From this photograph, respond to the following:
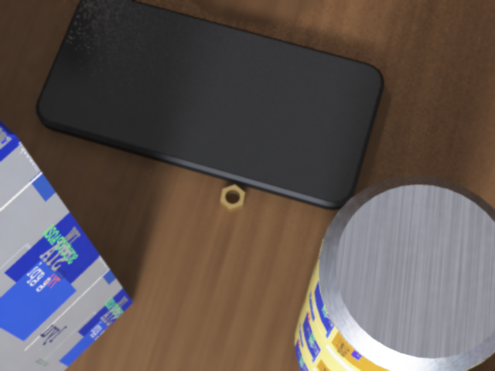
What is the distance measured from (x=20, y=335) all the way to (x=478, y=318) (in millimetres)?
141

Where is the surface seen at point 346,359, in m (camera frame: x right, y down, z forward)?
(0.027, 0.048, 0.231)

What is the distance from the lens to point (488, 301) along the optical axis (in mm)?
211

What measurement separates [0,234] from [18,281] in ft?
0.111

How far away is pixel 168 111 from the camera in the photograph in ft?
1.196

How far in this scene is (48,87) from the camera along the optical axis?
1.209ft

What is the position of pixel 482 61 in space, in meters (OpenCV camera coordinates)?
(0.106, -0.056, 0.381)

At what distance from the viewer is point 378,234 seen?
21.6 cm

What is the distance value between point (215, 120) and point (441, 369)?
182mm

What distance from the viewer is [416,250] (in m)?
0.215

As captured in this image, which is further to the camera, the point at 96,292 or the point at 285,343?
the point at 285,343

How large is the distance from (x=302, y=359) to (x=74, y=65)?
0.163m

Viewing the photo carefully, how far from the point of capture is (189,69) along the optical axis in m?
0.371

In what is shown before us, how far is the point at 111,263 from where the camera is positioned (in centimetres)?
35.2

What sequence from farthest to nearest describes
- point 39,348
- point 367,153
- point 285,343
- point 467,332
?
point 367,153, point 285,343, point 39,348, point 467,332

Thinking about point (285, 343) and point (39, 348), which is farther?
point (285, 343)

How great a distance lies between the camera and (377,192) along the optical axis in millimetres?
221

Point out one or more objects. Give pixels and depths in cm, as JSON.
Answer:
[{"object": "nut", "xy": [229, 192], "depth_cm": 35.8}]
